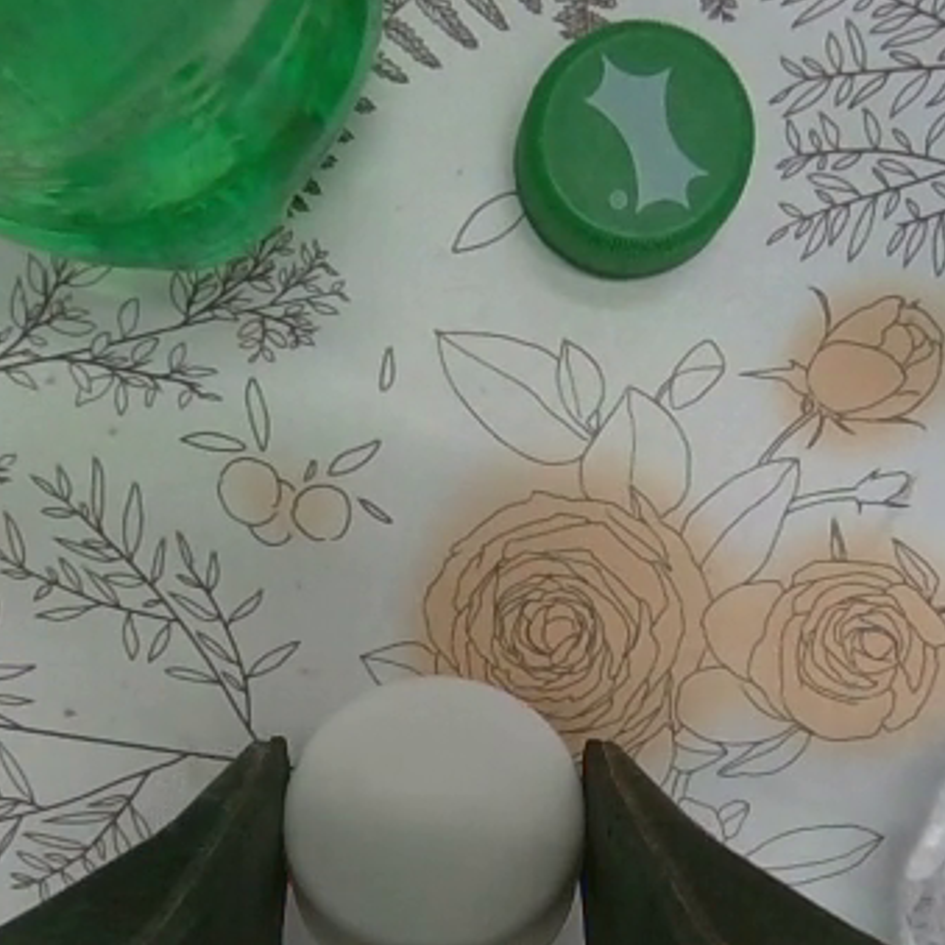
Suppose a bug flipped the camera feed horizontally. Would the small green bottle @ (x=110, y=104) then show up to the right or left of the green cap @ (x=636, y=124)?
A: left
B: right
B
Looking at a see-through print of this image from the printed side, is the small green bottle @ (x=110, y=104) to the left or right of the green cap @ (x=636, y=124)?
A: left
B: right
A
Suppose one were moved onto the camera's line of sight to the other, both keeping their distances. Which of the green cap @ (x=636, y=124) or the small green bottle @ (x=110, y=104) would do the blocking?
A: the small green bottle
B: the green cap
A
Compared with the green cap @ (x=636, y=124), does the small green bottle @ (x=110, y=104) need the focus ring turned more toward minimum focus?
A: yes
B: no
A
